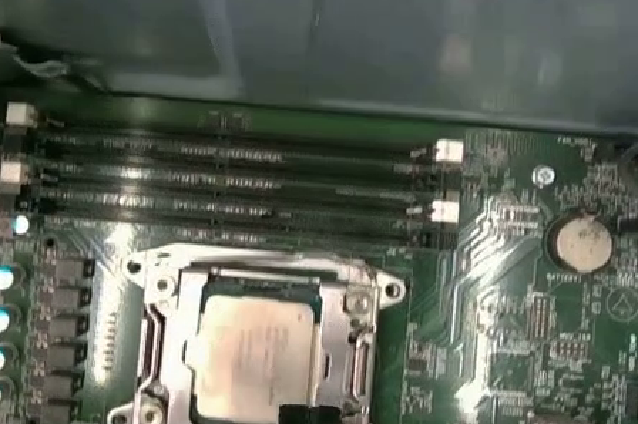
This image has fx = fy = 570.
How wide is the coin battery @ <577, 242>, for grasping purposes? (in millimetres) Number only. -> 23
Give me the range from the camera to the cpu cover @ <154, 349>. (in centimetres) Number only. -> 20.0
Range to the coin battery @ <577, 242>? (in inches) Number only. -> 7.9
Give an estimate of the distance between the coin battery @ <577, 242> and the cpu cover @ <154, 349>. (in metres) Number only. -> 0.155
